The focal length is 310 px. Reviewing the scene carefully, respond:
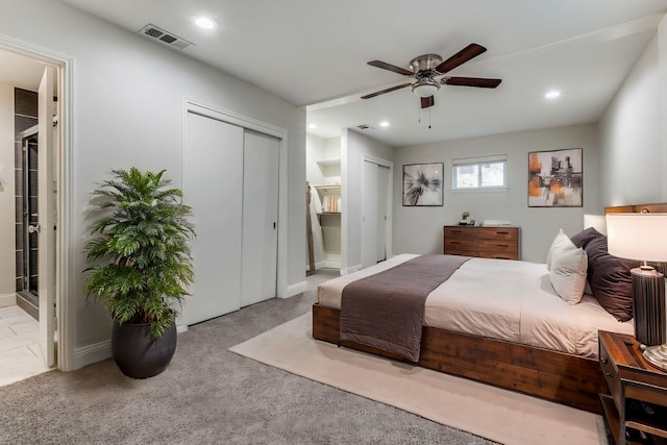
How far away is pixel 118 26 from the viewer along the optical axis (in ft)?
8.09

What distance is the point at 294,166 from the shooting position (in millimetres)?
4227

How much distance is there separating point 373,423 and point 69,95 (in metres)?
2.90

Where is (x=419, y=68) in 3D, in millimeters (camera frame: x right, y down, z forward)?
(809, -1451, 2949)

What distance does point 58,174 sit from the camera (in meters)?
2.20

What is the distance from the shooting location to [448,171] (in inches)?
246

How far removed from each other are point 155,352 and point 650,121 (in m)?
4.17

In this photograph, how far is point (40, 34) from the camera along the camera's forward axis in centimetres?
208

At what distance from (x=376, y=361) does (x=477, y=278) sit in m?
1.20

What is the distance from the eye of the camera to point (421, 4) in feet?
7.23

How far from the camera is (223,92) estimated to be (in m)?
3.29

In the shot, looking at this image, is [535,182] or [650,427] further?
[535,182]

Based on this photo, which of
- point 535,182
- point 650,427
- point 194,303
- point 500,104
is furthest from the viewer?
point 535,182

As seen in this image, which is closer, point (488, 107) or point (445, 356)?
point (445, 356)

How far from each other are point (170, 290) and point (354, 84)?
2.84 m

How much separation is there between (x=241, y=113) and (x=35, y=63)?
1953 millimetres

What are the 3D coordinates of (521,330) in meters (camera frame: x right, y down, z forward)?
(1.17, 0.67, 1.95)

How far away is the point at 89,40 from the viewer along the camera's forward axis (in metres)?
2.31

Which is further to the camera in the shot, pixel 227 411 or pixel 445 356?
pixel 445 356

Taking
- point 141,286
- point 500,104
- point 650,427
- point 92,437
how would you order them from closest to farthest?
point 650,427, point 92,437, point 141,286, point 500,104

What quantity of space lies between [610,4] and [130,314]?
150 inches

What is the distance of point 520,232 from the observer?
219 inches

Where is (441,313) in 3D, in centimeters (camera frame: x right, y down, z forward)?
(75, 63, 219)
